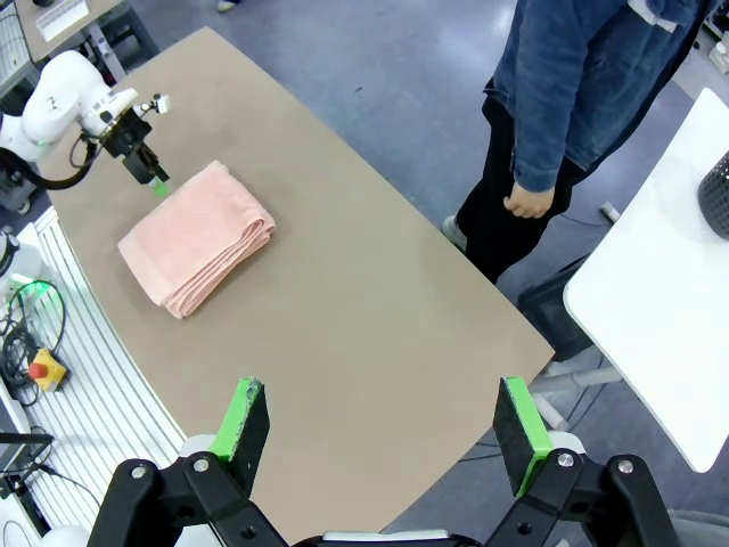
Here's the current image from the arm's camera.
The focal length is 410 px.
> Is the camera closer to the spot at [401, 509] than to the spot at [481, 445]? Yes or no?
Yes
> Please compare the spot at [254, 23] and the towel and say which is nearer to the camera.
The towel
